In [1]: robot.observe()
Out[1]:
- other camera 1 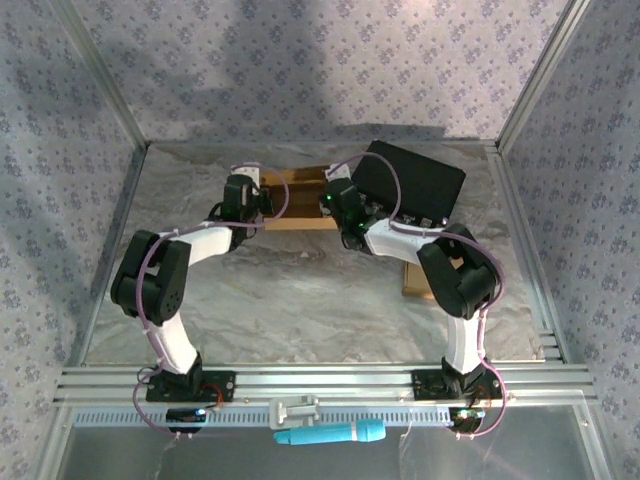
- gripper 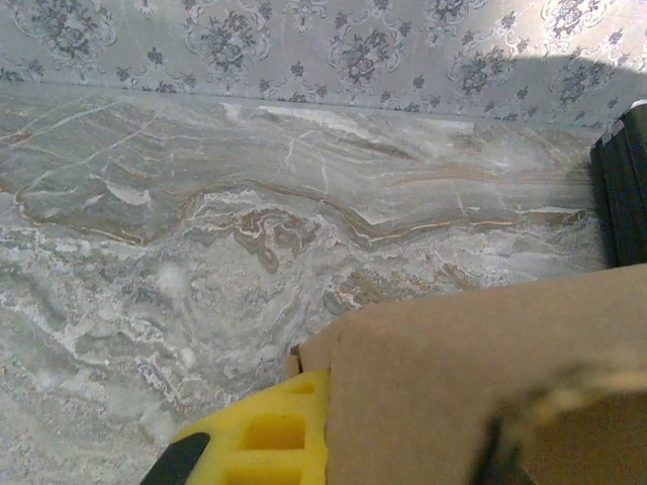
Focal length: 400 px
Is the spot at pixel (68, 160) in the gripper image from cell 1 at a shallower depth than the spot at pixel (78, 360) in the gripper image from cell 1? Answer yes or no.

no

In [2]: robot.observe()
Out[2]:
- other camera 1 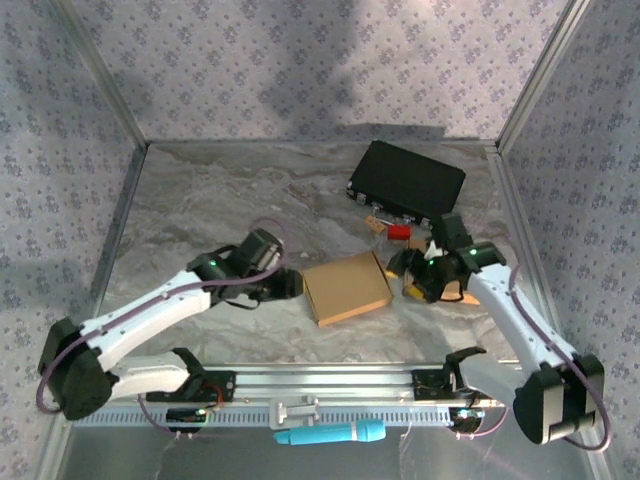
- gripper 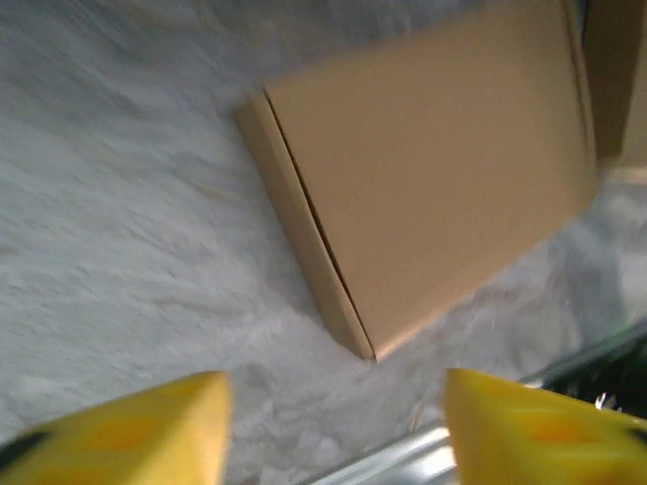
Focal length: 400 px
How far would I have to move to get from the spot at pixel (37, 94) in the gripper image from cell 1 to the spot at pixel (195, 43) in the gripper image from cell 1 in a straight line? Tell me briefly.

Just about 12.2 centimeters.

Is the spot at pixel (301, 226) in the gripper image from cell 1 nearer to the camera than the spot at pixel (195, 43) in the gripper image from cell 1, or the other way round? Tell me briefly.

The closer one is the spot at pixel (301, 226) in the gripper image from cell 1.

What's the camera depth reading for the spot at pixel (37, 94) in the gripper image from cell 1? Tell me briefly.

Roughly 28.9 centimeters from the viewpoint.

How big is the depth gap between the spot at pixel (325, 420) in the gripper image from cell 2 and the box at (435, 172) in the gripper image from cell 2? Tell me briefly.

Around 4.3 centimeters, I think.

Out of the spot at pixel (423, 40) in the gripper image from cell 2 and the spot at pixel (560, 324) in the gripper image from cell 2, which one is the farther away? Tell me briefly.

The spot at pixel (560, 324) in the gripper image from cell 2 is deeper.

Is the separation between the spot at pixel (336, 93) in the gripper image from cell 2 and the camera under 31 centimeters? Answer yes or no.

yes

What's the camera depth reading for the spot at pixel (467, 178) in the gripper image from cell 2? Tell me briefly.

Close to 21.2 centimeters.

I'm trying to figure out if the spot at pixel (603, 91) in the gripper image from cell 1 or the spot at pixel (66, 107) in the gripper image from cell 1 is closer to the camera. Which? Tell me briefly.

The spot at pixel (66, 107) in the gripper image from cell 1 is in front.

